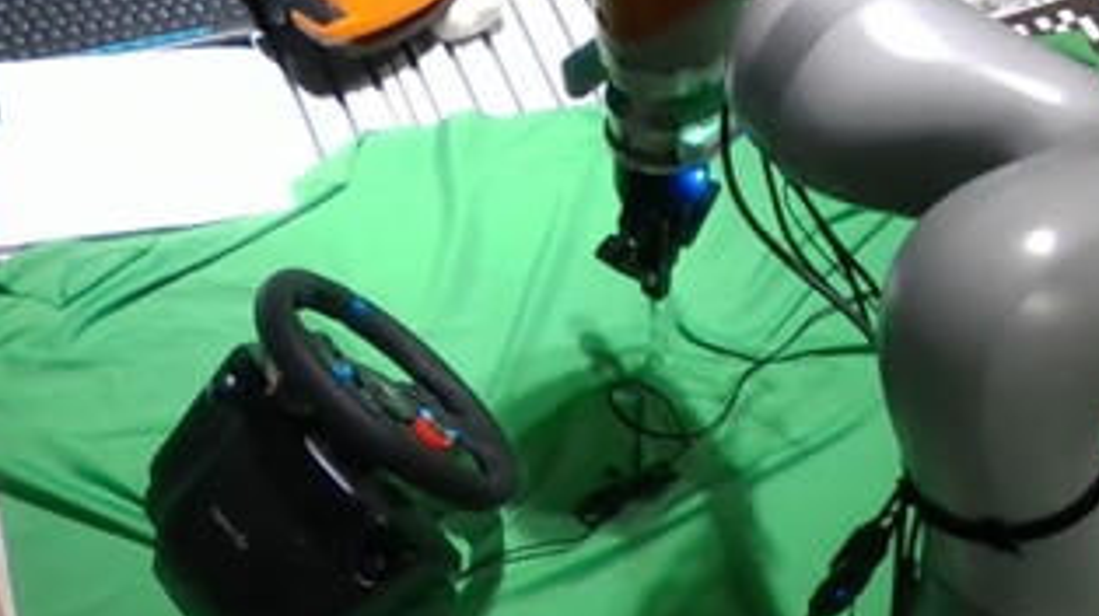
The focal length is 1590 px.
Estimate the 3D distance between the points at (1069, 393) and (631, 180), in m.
0.507
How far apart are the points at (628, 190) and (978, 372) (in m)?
0.504
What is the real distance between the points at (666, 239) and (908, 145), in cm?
40.2
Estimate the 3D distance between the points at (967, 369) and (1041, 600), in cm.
16.5
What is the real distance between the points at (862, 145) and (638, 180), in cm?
34.1
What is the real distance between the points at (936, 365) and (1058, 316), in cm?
6.0
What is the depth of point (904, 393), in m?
0.807
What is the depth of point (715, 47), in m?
1.089
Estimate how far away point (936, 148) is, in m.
0.870
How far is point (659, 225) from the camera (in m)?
1.255
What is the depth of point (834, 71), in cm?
87.5
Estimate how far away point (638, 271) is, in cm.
127.4
